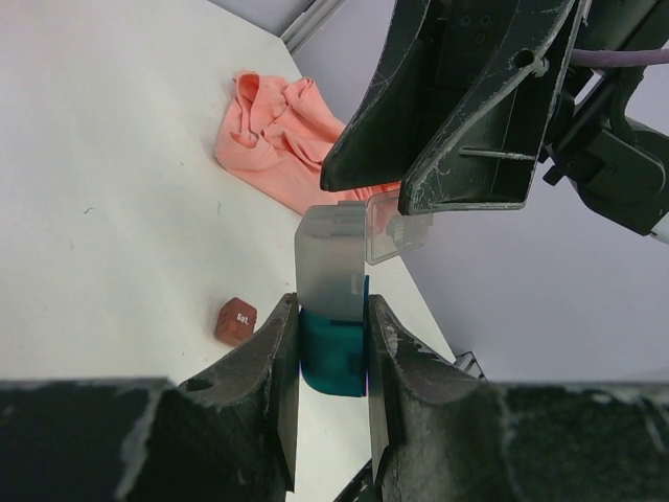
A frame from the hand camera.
distance camera to the spot at pixel column 631, row 375 (mm) = 625
the spot at pixel column 382, row 405 camera range (mm) = 93
greater camera distance (the spot at pixel column 412, row 365, the spot at pixel column 294, row 286) = spot at pixel column 294, row 286
